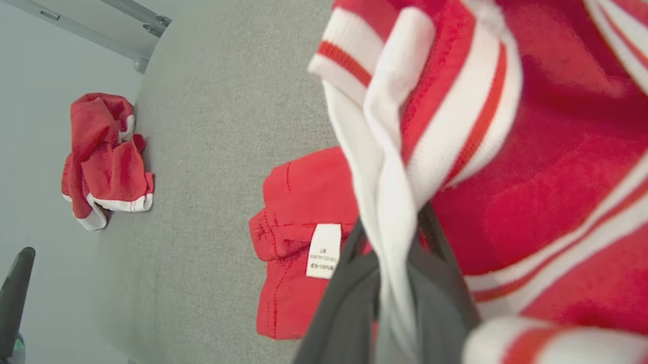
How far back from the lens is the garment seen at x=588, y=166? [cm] 11.3 centimeters
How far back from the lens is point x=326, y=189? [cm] 23.6 centimeters
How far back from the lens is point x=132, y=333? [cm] 43.6 centimeters
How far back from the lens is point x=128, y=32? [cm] 109.4 centimeters
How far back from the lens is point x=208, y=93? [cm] 42.8 centimeters
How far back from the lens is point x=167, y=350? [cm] 38.1 centimeters
